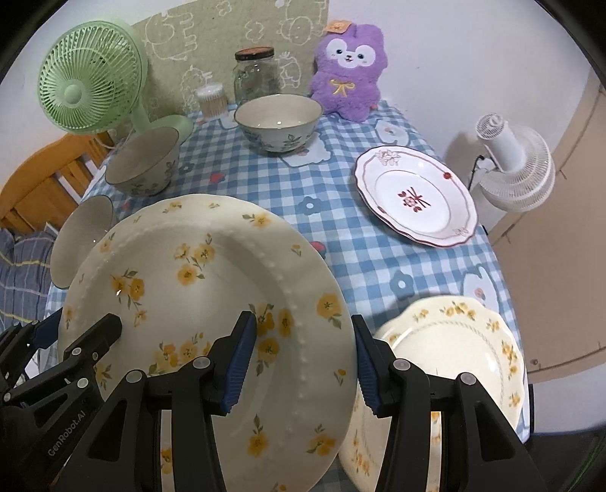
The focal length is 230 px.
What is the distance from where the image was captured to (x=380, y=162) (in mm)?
293

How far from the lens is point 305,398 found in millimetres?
88

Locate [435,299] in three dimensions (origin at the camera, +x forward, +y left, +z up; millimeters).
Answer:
(185, -121, -36)

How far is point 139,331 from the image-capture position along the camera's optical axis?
0.415 feet

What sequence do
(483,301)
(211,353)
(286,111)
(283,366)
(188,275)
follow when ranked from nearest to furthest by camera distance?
(211,353) < (283,366) < (188,275) < (483,301) < (286,111)

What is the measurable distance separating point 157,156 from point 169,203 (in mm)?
235

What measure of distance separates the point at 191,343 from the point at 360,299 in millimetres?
159

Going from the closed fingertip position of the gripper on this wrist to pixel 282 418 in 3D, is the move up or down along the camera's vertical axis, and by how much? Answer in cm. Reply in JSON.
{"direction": "down", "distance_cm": 3.6}

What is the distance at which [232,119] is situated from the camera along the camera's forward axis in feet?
1.299

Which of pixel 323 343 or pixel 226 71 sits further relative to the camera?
pixel 226 71

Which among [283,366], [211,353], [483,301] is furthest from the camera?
[483,301]

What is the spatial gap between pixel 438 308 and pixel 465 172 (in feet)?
2.637

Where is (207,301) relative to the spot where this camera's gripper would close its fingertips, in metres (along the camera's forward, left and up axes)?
(0.006, 0.059, 0.010)

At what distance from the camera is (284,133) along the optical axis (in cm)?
26.2

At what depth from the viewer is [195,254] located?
14.0 cm

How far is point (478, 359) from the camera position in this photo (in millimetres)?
175

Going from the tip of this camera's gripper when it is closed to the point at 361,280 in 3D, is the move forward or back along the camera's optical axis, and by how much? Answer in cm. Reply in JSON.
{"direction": "forward", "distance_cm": 10.3}

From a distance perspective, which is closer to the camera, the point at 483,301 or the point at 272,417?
the point at 272,417

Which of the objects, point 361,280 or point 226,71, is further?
point 226,71

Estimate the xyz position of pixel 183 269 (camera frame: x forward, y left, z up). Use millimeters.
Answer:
(141, 78, -6)

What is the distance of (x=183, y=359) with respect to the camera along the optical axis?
0.395 ft

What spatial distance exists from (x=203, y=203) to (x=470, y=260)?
30.3 cm

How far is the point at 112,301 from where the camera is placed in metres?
0.125

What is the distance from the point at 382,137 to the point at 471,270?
0.875 feet

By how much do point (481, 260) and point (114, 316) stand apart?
15.30 inches

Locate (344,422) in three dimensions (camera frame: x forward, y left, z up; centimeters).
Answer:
(8.2, -1.9, -7.0)

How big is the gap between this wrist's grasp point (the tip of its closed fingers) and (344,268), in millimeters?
122
